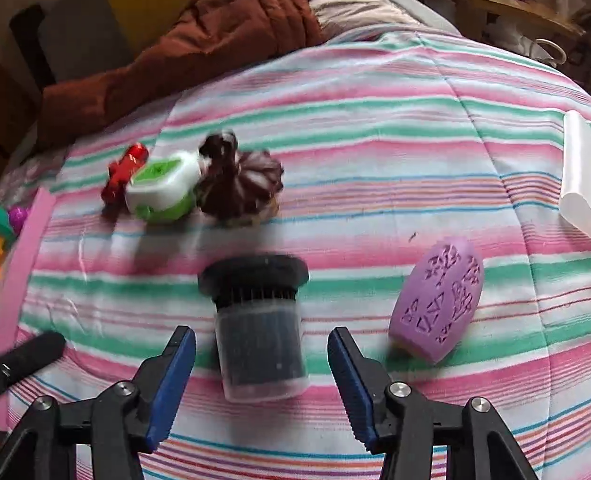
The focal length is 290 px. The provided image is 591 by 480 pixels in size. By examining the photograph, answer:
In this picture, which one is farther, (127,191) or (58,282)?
(58,282)

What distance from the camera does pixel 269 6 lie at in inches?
12.25

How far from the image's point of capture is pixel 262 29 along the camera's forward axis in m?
0.311

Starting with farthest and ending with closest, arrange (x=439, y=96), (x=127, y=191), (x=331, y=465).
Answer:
1. (x=439, y=96)
2. (x=127, y=191)
3. (x=331, y=465)

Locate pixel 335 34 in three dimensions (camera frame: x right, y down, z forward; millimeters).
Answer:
(70, -311, 357)

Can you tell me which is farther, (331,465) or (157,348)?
(157,348)

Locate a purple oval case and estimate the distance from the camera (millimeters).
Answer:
(438, 303), 128 millimeters

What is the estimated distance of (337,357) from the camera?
106mm

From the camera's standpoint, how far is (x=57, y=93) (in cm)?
29.4

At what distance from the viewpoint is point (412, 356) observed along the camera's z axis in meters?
0.140

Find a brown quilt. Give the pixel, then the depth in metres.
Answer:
[216, 38], 0.319 metres

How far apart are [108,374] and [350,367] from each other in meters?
0.172

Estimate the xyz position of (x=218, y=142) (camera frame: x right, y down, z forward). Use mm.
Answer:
(-44, -58, 160)

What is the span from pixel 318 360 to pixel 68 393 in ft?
0.637

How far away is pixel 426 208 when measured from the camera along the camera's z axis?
186 millimetres

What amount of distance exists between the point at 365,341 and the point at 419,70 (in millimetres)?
293

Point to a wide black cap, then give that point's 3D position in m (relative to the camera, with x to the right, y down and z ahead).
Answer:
(253, 273), at (-0.018, 0.015, 0.126)

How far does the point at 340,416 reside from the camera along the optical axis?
5.12 inches

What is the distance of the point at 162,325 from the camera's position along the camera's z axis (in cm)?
17.4

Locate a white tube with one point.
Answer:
(582, 175)

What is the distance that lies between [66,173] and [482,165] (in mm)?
479
